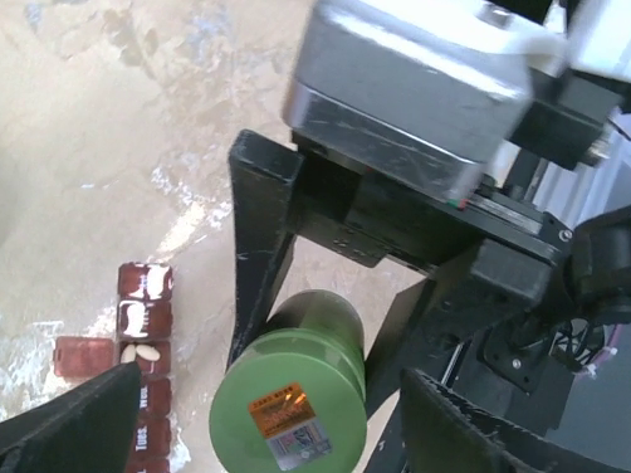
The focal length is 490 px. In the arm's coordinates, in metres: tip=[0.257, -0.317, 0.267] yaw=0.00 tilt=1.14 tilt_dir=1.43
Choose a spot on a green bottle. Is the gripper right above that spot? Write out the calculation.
Green bottle: at (288, 422)
Where the gripper would land: (266, 374)
Gap right in the picture ≈ 0.009 m
Gap up in the picture ≈ -0.014 m
Picture right, in the arm's axes = (cos(yaw), sin(yaw)) = (cos(0.00), sin(0.00)) = (1.000, 0.000)
Picture up, in the arm's axes = (-sin(yaw), cos(yaw)) = (0.000, 1.000)
Move = gap right * picture right + gap up * picture up = 0.009 * (1.000, 0.000) + (-0.014) * (0.000, 1.000) = (0.009, -0.014) m
Goal = tip + move = (0.257, -0.317) + (0.009, -0.014) = (0.266, -0.331) m
Distance to move = sqrt(0.009^2 + (-0.014)^2) = 0.017 m
Lined up (within 0.02 m)? 0.017 < 0.02, so yes
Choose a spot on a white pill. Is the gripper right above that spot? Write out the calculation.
White pill: at (148, 352)
Where the gripper would land: (266, 374)
Gap right in the picture ≈ -0.030 m
Gap up in the picture ≈ 0.041 m
Picture right, in the arm's axes = (cos(yaw), sin(yaw)) = (cos(0.00), sin(0.00)) = (1.000, 0.000)
Picture up, in the arm's axes = (-sin(yaw), cos(yaw)) = (0.000, 1.000)
Move = gap right * picture right + gap up * picture up = -0.030 * (1.000, 0.000) + 0.041 * (0.000, 1.000) = (-0.030, 0.041) m
Goal = tip + move = (0.257, -0.317) + (-0.030, 0.041) = (0.227, -0.276) m
Distance to move = sqrt((-0.030)^2 + 0.041^2) = 0.051 m
Lined up (within 0.02 m)? 0.051 >= 0.02, so no
